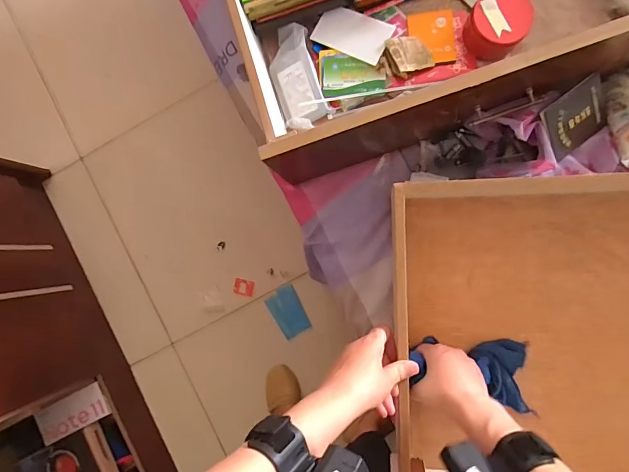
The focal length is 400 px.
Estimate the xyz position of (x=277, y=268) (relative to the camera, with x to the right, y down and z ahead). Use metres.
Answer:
(-0.102, 0.089, 1.120)

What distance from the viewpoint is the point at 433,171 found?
0.557 meters

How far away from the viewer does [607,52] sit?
1.780 ft

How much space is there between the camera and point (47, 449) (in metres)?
0.988

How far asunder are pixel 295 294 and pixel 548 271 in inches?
26.63

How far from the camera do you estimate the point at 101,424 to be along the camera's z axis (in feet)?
3.399

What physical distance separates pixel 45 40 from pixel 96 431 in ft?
3.576

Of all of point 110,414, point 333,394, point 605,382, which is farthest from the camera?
point 110,414

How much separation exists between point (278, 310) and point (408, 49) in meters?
0.757

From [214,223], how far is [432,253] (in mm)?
732

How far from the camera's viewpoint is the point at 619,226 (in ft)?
1.716

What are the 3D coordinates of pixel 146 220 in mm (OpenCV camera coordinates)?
(-485, -46, 1167)

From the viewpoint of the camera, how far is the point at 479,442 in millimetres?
393

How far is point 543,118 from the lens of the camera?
1.613ft

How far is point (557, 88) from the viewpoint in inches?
20.56

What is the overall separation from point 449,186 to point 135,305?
3.247 ft

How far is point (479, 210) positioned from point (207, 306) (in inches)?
32.56

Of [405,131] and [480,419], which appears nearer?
[480,419]

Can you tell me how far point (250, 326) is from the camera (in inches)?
44.35

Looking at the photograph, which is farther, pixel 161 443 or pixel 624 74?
pixel 161 443

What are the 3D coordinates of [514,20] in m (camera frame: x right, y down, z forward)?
(0.252, -0.272, 0.508)

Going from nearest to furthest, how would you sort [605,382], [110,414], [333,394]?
[333,394]
[605,382]
[110,414]

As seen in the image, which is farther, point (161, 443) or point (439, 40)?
point (161, 443)
